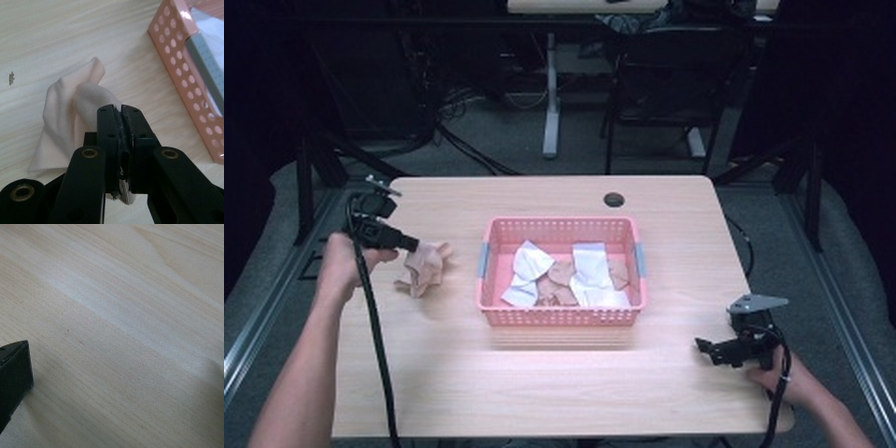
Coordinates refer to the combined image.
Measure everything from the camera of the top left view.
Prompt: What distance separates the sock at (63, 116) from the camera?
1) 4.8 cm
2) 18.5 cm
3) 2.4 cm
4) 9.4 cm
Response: 2) 18.5 cm

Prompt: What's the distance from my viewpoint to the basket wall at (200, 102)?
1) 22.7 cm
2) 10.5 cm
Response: 1) 22.7 cm

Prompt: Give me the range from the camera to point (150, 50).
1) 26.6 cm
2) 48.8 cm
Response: 1) 26.6 cm

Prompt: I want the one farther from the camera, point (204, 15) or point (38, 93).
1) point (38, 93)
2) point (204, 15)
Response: 2) point (204, 15)

